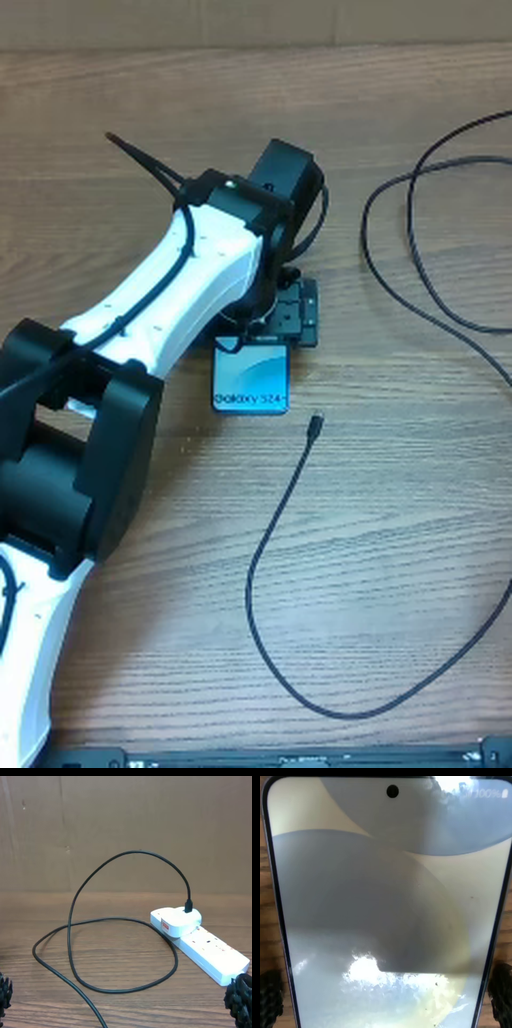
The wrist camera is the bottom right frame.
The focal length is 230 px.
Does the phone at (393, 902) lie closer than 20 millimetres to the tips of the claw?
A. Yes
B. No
B
